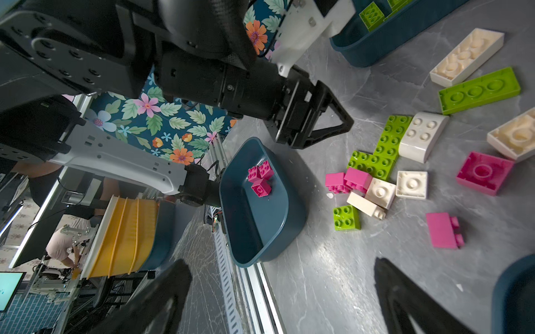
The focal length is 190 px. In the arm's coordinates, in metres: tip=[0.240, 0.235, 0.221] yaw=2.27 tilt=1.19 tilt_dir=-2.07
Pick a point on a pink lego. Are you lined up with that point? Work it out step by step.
Pink lego: at (483, 172)
Going straight down, the gripper lands at: (394, 279)
Error right in the picture ≈ 0.118 m
Error up in the picture ≈ 0.085 m
Picture right, in the arm's axes = (cos(yaw), sin(yaw)) = (cos(2.27), sin(2.27)) = (-0.644, 0.765)
Picture up, in the arm's axes = (-sin(yaw), cos(yaw)) = (-0.765, -0.644)
Move = error right · picture right + error up · picture up = 0.118 · (-0.644, 0.765) + 0.085 · (-0.765, -0.644) = (-0.141, 0.036) m
Target = tip + move = (0.240, 0.235) + (-0.141, 0.036) = (0.099, 0.271) m
Distance to move = √((-0.141)² + 0.036²) = 0.146 m
Lined up (within 0.02 m)? 0.146 ≥ 0.02, so no
